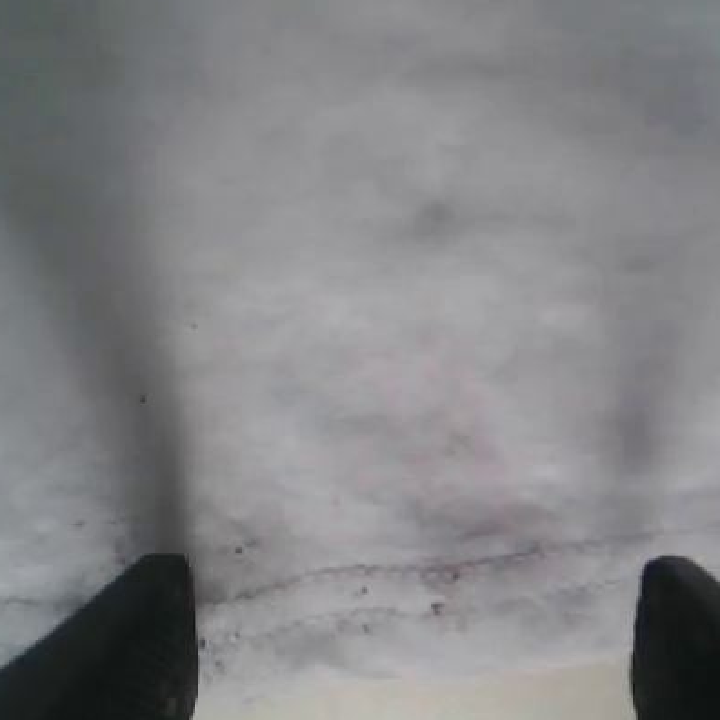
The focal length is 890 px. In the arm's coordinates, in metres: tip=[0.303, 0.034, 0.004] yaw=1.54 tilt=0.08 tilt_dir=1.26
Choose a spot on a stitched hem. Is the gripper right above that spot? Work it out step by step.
Stitched hem: pixel (435, 571)
Where the gripper would land: (398, 534)
Gap right in the image: about 0.005 m
Gap up in the image: about -0.008 m
Image right, in the arm's axes = (cos(yaw), sin(yaw)) = (cos(1.54), sin(1.54)) = (0.031, 1.000)
Image up, in the arm's axes = (-sin(yaw), cos(yaw)) = (-1.000, 0.031)
Move = gap right * image right + gap up * image up = 0.005 * (0.031, 1.000) + (-0.008) * (-1.000, 0.031) = (0.008, 0.005) m
Target = tip + move = (0.303, 0.034) + (0.008, 0.005) = (0.311, 0.039) m
Distance to move = sqrt(0.008^2 + 0.005^2) = 0.009 m
Lined up (within 0.02 m)? 0.009 < 0.02, so yes
